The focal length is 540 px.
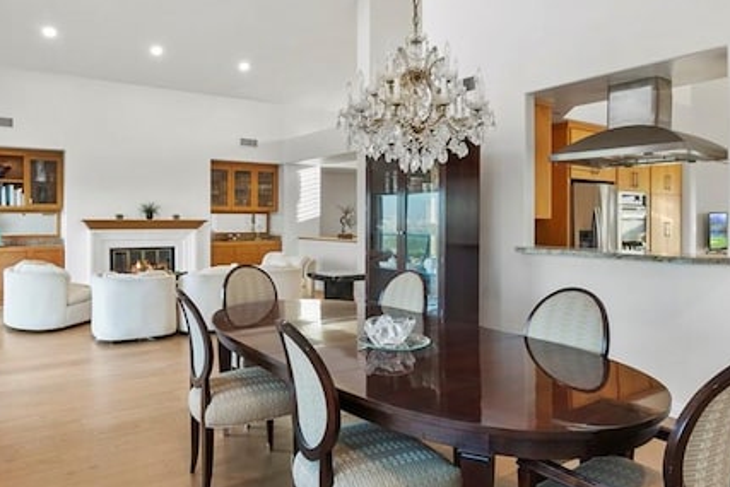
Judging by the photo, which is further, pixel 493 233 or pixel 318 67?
pixel 318 67

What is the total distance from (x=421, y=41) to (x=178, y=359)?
3.59 meters

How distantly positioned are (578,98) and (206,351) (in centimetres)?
338

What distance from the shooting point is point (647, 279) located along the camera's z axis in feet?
11.5

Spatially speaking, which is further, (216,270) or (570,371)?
(216,270)

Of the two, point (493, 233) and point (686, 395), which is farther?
point (493, 233)

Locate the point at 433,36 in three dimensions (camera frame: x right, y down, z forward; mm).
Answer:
(628, -1905, 4868)

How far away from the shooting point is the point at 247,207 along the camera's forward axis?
9676mm

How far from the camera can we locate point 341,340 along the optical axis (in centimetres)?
257

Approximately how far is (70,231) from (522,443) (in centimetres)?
795

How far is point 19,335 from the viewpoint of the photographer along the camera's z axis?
231 inches

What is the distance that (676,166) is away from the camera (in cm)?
669

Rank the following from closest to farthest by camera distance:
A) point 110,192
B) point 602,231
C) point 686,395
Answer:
1. point 686,395
2. point 602,231
3. point 110,192

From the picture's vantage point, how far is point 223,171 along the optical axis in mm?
9403

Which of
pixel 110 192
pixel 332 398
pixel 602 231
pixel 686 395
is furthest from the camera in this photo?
pixel 110 192

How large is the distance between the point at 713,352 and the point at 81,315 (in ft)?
20.2

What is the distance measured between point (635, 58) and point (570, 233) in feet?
5.98

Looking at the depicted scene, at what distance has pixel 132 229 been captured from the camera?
8.22 metres

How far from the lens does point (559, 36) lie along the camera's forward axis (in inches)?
152

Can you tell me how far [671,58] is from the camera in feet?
10.7

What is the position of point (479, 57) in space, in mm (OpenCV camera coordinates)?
(957, -1561, 4435)

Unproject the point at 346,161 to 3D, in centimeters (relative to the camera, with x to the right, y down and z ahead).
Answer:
(-32, -140, 908)

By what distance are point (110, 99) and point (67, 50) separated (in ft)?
3.50
